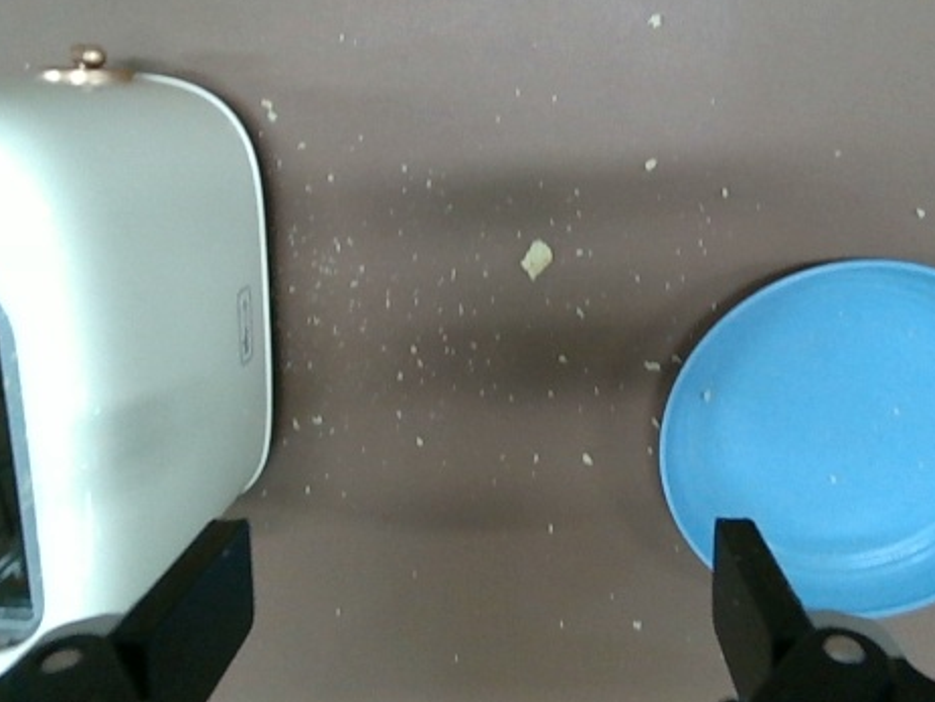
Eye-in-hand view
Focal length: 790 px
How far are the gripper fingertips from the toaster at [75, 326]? Around 17.6 centimeters.
